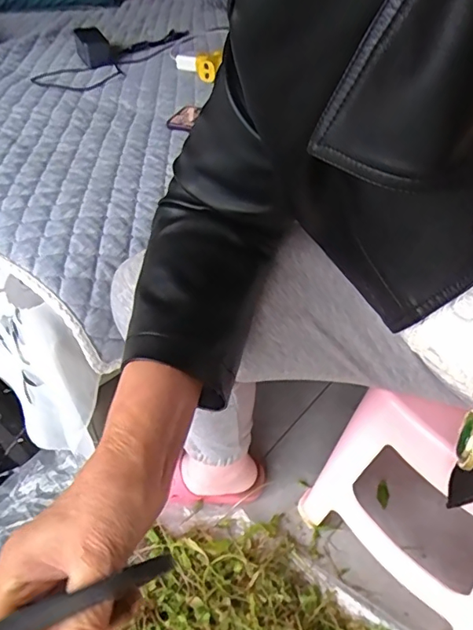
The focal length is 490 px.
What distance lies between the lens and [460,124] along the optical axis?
0.185 metres

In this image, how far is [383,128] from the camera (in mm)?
199

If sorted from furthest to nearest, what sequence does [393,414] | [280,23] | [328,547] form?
[328,547] > [393,414] > [280,23]

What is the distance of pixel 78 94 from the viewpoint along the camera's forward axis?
92.4cm

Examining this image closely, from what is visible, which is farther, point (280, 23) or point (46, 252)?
point (46, 252)

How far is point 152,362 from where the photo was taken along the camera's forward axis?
1.023 ft

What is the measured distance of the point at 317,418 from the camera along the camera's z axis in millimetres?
900

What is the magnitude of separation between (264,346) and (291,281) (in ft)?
0.210

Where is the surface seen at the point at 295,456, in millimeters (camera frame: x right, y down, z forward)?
(101, 244, 844)

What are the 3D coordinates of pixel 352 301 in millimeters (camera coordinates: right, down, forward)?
(108, -13, 459)

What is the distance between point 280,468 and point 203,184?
1.914 feet

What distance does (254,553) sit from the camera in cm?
69.8

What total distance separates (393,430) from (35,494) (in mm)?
541

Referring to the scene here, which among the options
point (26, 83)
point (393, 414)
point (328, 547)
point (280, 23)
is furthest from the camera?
point (26, 83)

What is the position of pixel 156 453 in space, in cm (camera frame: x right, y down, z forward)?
(-4.6, 7.9, 28.1)

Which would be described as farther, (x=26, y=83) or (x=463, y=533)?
(x=26, y=83)

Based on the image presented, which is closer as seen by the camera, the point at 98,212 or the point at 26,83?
the point at 98,212

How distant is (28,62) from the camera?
1087 mm

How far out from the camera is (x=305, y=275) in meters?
0.451

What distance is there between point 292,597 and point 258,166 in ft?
1.891

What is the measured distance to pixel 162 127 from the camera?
79.4 cm

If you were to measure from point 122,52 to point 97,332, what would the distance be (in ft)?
2.788

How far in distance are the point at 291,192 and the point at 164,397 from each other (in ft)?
0.515
